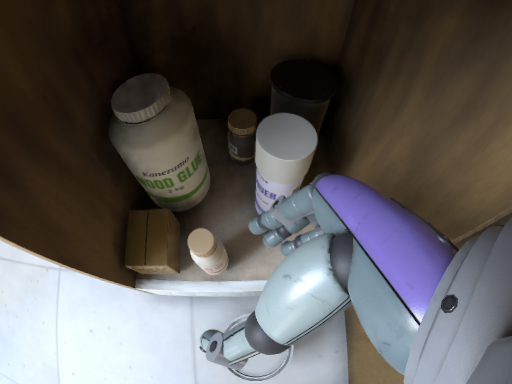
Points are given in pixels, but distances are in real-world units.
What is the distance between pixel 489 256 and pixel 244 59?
459 mm

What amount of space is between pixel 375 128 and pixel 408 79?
0.097 m

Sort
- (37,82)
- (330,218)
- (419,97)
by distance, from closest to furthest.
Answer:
(330,218) < (37,82) < (419,97)

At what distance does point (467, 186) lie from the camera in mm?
155

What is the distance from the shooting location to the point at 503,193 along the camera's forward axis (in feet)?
0.382

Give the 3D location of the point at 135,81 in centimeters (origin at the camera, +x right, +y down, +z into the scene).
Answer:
(-15.2, -13.9, 27.5)

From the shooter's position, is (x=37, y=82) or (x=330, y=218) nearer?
(x=330, y=218)

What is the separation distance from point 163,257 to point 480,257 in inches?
14.12

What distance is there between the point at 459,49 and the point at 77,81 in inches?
15.15

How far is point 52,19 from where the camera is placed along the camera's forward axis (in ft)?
0.510

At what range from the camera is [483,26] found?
0.104 metres

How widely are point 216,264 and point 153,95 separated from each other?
0.748 ft

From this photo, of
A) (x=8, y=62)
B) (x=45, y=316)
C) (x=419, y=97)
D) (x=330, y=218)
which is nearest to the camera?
(x=330, y=218)

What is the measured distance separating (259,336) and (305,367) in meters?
0.453

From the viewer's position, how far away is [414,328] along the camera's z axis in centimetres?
4.5

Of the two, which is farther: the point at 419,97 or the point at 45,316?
the point at 45,316

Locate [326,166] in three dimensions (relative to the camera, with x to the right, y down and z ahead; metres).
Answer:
(0.142, -0.051, 0.496)

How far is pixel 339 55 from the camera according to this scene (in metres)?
0.403

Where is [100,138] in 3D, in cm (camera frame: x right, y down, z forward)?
(-20.8, -7.2, 29.1)

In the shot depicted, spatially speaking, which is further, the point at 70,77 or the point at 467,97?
the point at 70,77

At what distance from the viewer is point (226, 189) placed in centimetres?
46.8

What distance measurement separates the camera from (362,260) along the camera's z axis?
68 millimetres

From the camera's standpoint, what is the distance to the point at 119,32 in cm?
30.3
